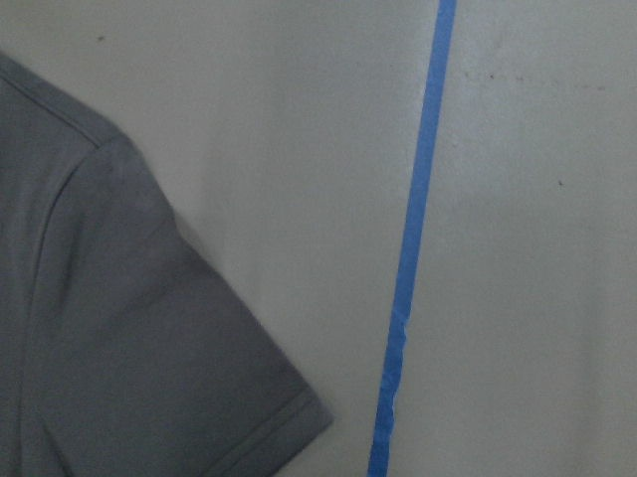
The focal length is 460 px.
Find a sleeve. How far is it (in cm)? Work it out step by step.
Pixel: (166, 382)
Endpoints: (41, 416), (225, 282)
Size in the image = sqrt((225 - 41)^2 + (416 - 282)^2) = 228 px
Real size ≈ 12.7 cm
Distance = focal length * real size / size in the image = 460 * 12.7 / 228 = 25.6 cm
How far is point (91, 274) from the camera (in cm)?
27.0
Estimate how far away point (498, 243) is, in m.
0.252
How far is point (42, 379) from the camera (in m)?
0.261
